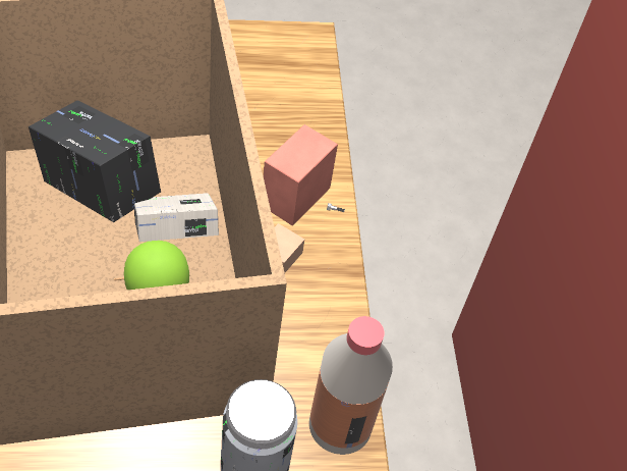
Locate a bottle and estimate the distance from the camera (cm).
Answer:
(350,387), 79.9 cm

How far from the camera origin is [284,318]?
984 mm

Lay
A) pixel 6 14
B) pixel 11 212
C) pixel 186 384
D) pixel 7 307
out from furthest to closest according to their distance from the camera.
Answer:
pixel 11 212
pixel 6 14
pixel 186 384
pixel 7 307

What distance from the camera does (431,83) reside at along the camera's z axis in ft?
8.12

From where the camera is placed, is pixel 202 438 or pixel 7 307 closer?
pixel 7 307

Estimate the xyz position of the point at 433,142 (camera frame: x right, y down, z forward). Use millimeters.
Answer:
(300, -234, 2343)

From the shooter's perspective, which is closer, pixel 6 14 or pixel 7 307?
pixel 7 307

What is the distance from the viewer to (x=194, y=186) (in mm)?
1077

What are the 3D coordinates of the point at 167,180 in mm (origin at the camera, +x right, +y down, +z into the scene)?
(-170, -63, 1078)

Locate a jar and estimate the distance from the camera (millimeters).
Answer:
(258, 435), 764 millimeters

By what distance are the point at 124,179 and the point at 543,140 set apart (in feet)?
2.52

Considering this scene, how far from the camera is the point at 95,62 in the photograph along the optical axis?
3.286 ft

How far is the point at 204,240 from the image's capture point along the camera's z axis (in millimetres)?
1032

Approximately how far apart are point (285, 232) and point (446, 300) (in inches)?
43.08

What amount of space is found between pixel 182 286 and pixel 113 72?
1.243ft

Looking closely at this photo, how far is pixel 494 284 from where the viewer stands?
1718 mm

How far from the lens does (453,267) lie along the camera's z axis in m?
2.11

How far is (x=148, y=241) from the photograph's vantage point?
947 mm

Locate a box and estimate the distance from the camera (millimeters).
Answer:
[299,173], 1005 millimeters

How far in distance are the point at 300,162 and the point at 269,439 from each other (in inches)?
13.92
